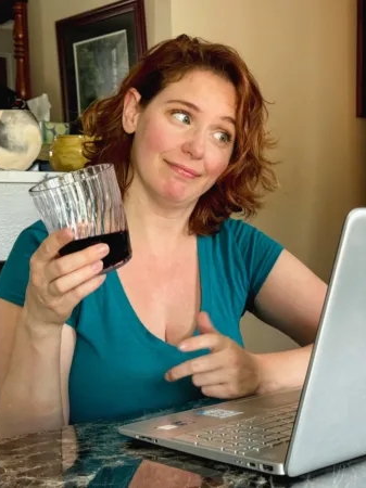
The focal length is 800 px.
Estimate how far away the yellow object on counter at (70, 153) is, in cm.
177.7
